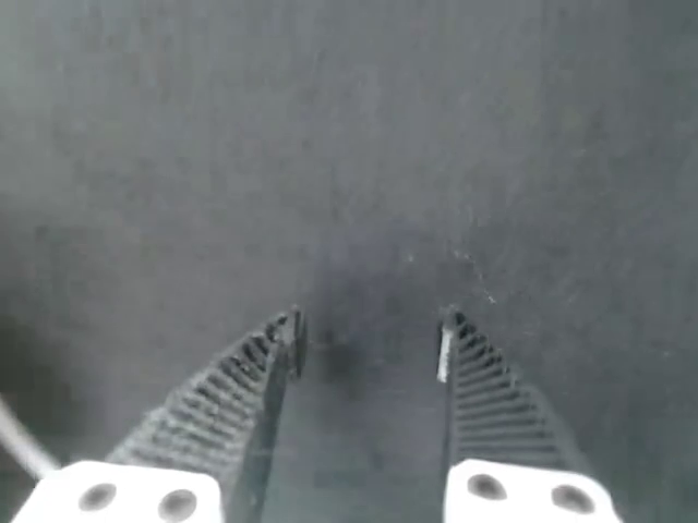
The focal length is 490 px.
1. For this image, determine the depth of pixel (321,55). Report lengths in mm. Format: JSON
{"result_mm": 138}
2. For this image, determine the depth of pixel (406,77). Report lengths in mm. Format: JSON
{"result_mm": 140}
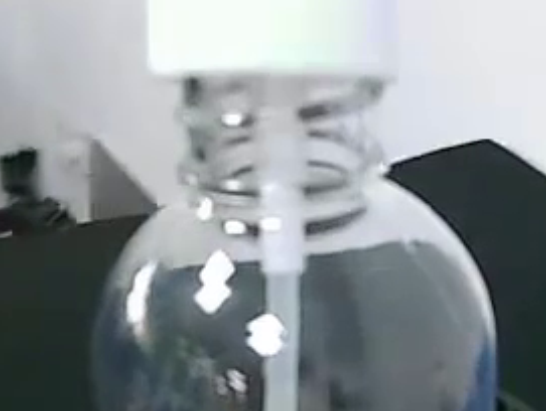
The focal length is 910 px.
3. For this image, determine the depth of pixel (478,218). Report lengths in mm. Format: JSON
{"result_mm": 529}
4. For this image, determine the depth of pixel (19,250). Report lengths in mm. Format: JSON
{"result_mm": 464}
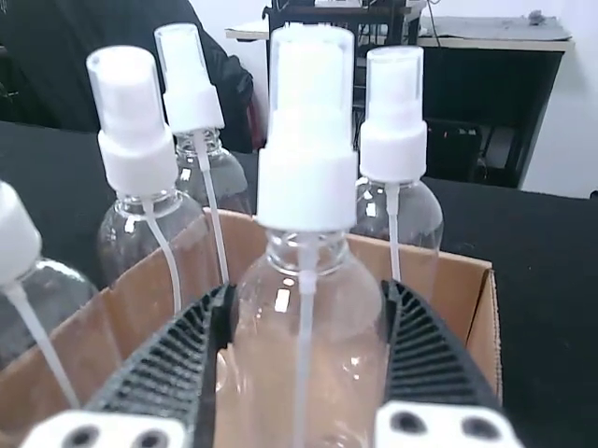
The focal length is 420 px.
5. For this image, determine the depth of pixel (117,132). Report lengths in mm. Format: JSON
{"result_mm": 141}
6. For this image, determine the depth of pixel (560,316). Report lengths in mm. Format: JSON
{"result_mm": 249}
